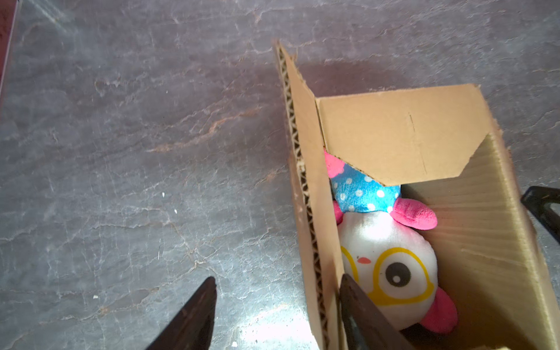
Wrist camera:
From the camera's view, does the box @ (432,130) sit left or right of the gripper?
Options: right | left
right
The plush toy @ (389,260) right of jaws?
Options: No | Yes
Yes
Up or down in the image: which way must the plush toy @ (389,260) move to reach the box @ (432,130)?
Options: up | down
up
